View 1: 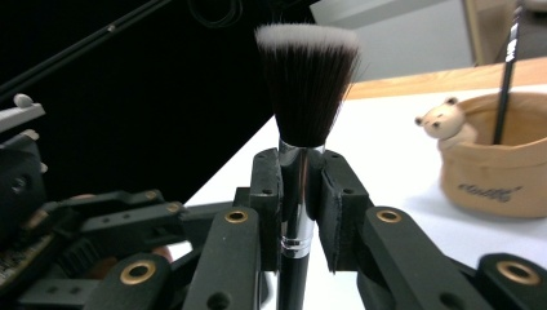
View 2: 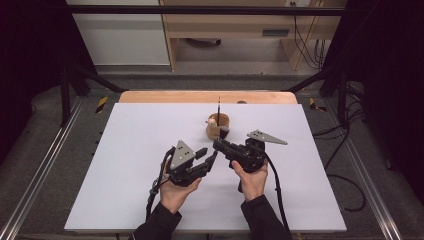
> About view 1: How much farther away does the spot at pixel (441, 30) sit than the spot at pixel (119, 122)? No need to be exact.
169 mm
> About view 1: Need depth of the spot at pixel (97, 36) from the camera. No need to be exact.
1013 mm
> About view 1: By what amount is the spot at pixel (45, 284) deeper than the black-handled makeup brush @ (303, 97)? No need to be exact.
32 mm
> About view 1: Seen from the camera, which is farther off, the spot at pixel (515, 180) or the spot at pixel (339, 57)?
The spot at pixel (515, 180)
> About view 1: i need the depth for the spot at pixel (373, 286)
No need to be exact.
68 mm
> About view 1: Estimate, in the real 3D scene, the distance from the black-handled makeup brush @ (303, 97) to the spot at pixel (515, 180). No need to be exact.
201 mm
